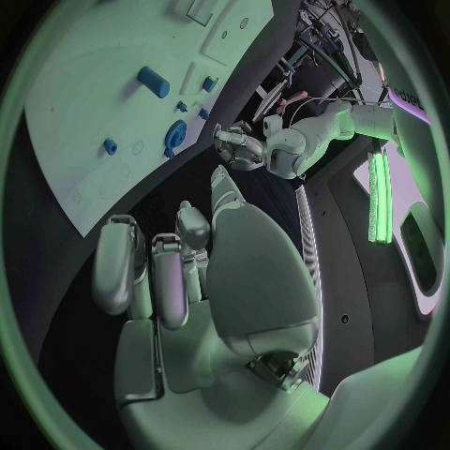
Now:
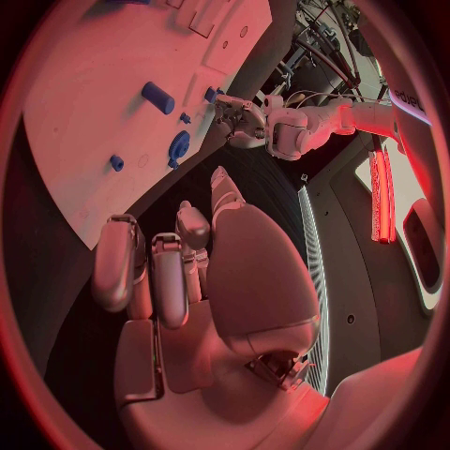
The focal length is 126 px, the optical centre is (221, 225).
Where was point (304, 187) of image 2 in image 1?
[302, 186]
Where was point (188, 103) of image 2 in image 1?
[186, 91]
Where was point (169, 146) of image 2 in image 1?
[165, 135]
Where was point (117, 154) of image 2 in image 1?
[111, 137]
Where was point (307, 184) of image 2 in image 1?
[305, 183]
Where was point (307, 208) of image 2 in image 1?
[304, 207]
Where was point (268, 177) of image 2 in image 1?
[266, 174]
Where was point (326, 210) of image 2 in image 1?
[324, 210]
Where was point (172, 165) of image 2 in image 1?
[169, 154]
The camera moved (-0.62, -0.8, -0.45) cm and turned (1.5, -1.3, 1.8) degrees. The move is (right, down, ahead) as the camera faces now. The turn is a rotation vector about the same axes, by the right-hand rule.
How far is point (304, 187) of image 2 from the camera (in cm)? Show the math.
In image 1: (302, 186)
Lens distortion: too large to triangulate
Depth: about 256.9 cm
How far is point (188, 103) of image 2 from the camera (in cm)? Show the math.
In image 1: (186, 91)
Lens distortion: too large to triangulate
Depth: about 17.9 cm
